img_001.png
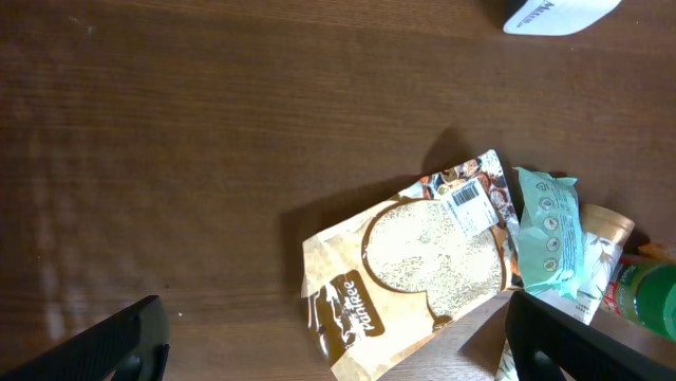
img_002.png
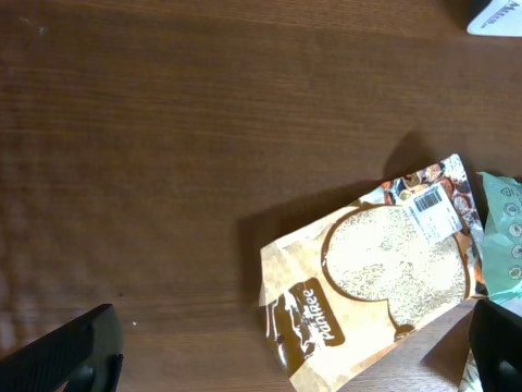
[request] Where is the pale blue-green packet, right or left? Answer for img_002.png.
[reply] right
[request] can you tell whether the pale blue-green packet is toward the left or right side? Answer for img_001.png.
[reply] right
